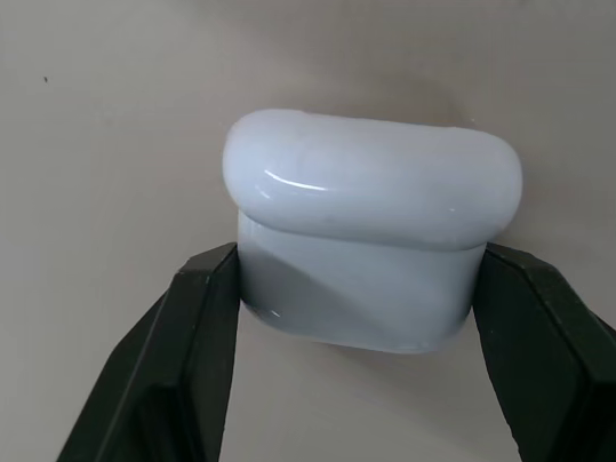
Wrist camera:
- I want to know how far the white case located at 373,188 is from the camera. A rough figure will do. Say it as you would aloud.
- Seven centimetres.
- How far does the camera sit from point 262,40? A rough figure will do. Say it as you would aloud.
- Nine centimetres.
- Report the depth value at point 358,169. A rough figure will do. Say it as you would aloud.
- Eight centimetres.
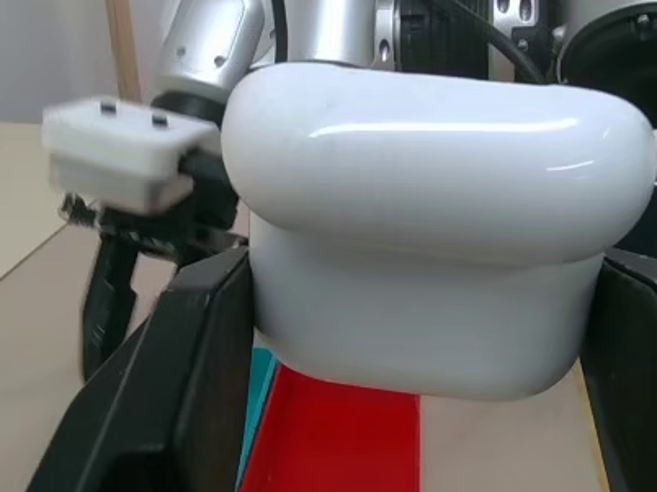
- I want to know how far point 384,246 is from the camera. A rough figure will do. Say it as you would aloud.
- Eight centimetres.
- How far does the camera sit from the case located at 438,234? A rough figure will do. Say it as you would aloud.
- Eight centimetres.
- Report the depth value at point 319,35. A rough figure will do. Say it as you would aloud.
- Twenty-eight centimetres.
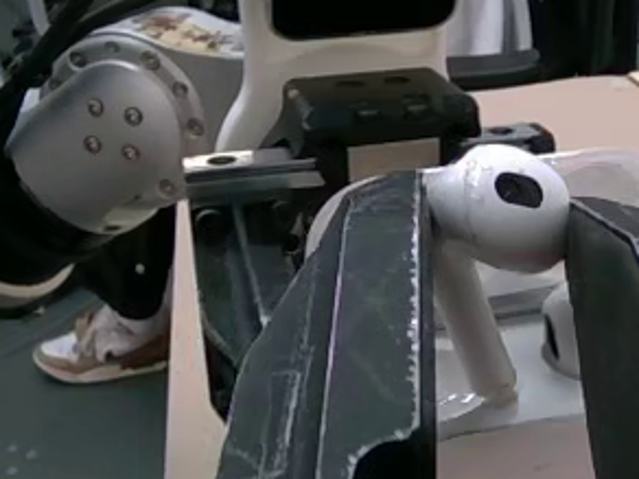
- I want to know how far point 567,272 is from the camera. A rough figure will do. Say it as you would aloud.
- Ten centimetres.
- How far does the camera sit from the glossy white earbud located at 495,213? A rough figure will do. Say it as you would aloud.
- Nine centimetres.
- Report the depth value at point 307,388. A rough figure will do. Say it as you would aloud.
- Six centimetres.
